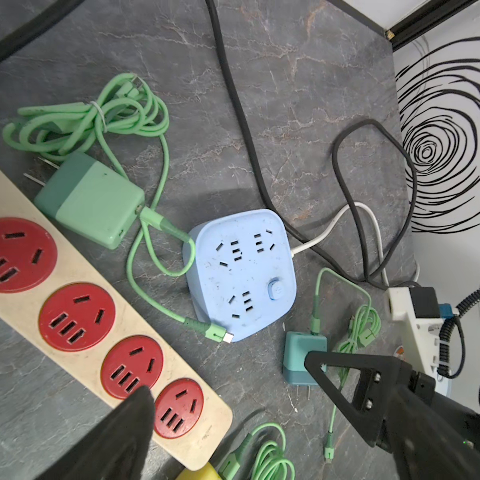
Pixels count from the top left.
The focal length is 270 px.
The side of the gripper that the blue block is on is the left.
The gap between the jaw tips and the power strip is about 138 mm.
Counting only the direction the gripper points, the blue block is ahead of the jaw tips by 130 mm.
